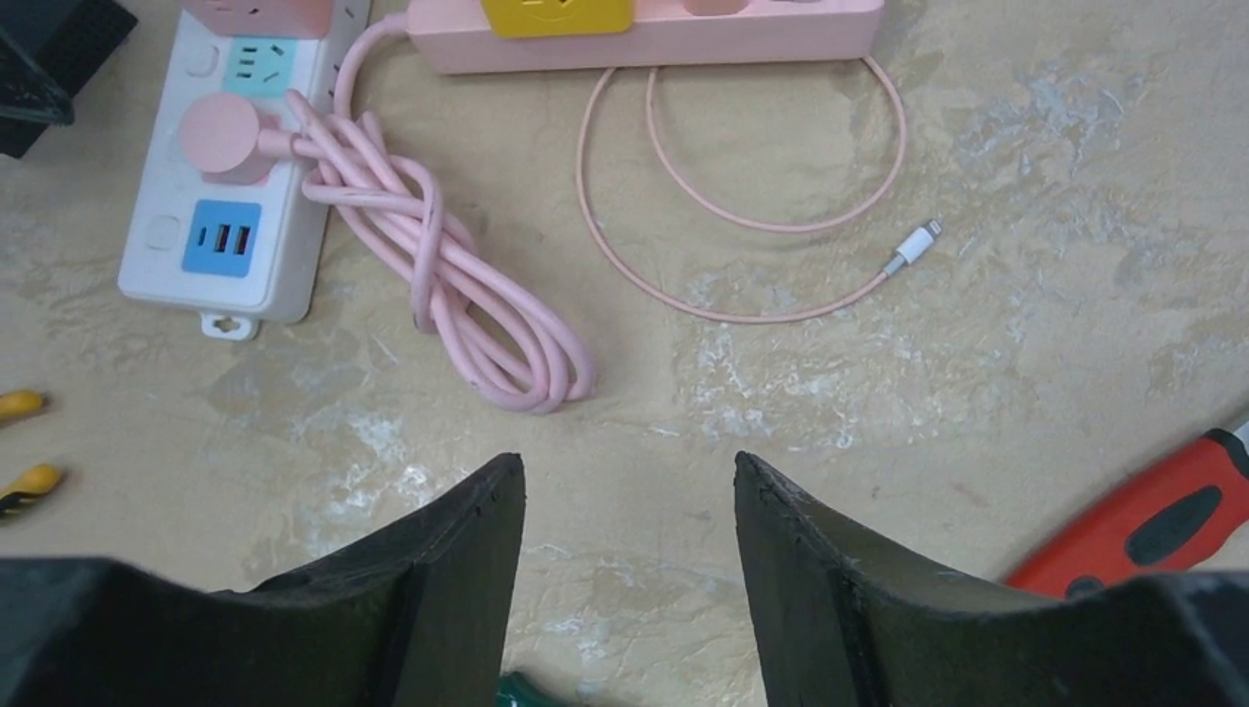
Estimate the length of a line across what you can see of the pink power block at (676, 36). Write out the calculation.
Actual size: about 19.6 cm
Endpoints: (411, 36), (874, 36)
Size in the image = 874 - 411 = 463 px
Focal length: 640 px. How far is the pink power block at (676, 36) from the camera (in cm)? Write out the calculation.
Depth = focal length * actual size / size in the image = 640 * 19.6 / 463 = 27.1 cm
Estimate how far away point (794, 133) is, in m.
0.281
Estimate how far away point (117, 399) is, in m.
0.313
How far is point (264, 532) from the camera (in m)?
0.293
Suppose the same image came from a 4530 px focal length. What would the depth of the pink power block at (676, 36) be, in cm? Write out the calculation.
Depth = focal length * actual size / size in the image = 4530 * 19.6 / 463 = 191.8 cm
